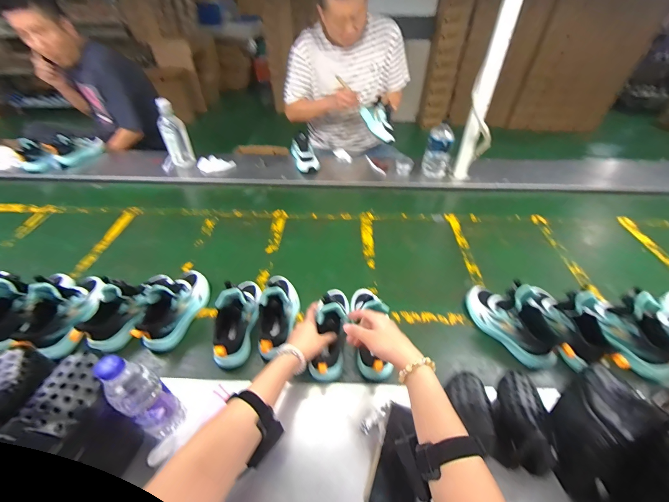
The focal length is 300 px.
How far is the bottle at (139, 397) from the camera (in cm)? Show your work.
Edges: (98, 361), (178, 427)
Real span across the view ≈ 16.0 cm
Apparent span = √((178 − 98)² + (427 − 361)²) = 104 px
Depth = focal length × real span / apparent span = 300 × 16.0 / 104 = 46.2 cm
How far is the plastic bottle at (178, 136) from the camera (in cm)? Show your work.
Edges: (159, 97), (188, 168)
Real span across the view ≈ 29.5 cm
Apparent span = √((188 − 159)² + (168 − 97)²) = 77 px
Depth = focal length × real span / apparent span = 300 × 29.5 / 77 = 114.9 cm
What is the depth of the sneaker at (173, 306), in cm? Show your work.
Edges: (165, 275), (165, 352)
Real span across the view ≈ 17.9 cm
Apparent span = 352 − 275 = 77 px
Depth = focal length × real span / apparent span = 300 × 17.9 / 77 = 69.7 cm
